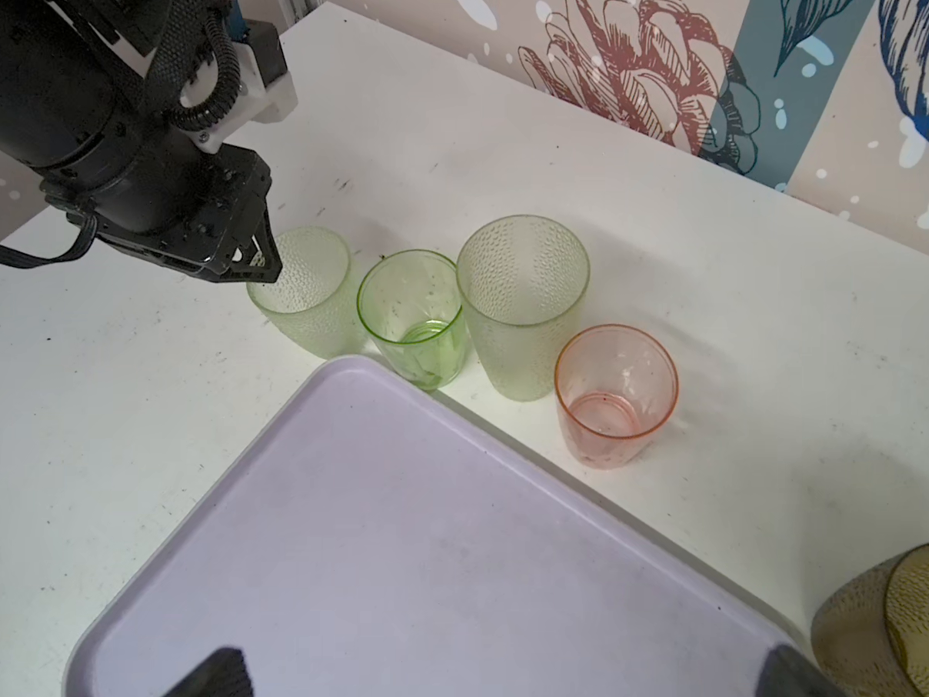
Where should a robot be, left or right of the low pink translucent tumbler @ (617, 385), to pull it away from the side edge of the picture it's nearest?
left
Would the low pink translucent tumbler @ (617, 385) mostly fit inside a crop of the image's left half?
no
